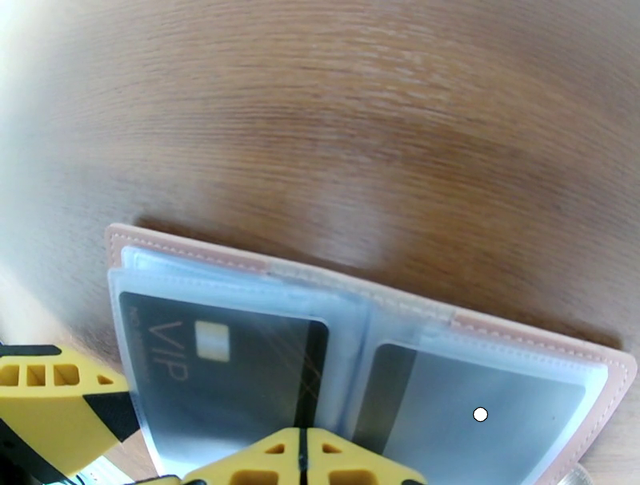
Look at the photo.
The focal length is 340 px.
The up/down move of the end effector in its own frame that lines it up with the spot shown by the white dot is 2.2 centimeters up.
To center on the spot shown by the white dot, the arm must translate right.
